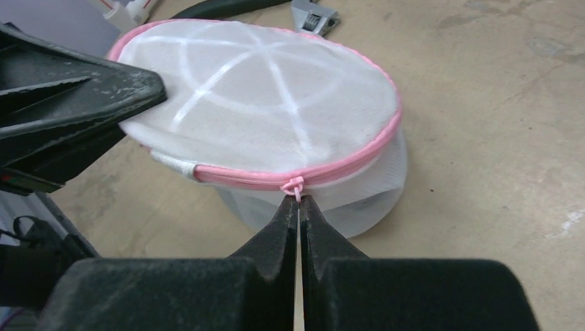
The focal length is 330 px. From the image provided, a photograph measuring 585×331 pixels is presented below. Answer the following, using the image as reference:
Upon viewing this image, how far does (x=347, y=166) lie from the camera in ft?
0.481

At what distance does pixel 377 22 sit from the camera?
1.058ft

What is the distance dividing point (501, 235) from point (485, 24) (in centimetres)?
17.9

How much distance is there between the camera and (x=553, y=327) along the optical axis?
180 millimetres

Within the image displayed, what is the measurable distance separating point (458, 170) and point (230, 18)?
13.87 inches

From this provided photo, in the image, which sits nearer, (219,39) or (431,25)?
(219,39)

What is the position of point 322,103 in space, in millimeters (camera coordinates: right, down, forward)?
(15, -30, 160)

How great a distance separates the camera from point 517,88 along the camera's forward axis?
23.8 centimetres

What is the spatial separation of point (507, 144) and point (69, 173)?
27.9 cm

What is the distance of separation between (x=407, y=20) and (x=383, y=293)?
33.1 centimetres

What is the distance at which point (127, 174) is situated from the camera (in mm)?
414

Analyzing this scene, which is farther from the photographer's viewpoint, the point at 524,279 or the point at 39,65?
the point at 524,279

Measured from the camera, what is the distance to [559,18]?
0.798 ft

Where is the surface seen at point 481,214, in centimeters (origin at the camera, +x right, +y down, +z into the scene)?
(13.1, 3.4, 21.8)

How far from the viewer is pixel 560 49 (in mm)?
234

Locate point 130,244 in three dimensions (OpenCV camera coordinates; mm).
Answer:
(-182, 88, 366)

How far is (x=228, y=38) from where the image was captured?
6.99 inches

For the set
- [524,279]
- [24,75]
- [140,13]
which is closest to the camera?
[24,75]

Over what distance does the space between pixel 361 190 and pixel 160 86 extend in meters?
0.110

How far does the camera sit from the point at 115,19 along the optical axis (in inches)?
20.24

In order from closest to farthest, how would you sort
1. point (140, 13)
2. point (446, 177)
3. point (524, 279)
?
point (524, 279) → point (446, 177) → point (140, 13)

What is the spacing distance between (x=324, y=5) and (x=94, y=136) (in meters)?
0.297

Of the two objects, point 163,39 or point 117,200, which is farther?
point 117,200
